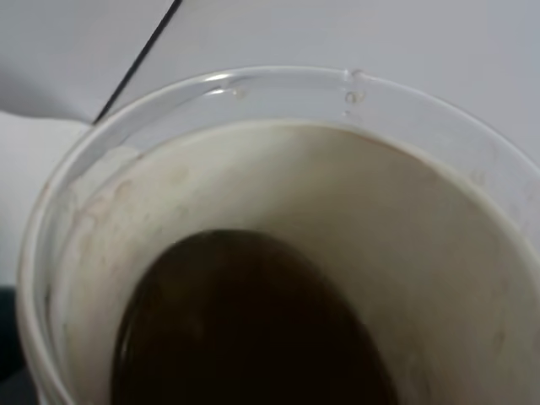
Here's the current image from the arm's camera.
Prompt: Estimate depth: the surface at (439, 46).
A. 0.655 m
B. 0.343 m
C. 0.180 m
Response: B.

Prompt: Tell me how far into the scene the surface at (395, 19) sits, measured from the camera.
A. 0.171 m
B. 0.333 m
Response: B.

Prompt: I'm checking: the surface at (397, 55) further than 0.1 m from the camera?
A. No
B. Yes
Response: B.

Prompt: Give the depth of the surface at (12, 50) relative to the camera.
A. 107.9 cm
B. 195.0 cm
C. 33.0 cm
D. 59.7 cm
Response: C.

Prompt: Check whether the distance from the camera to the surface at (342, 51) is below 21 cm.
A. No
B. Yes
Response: A.

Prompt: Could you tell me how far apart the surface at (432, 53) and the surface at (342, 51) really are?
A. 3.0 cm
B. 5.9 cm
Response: B.

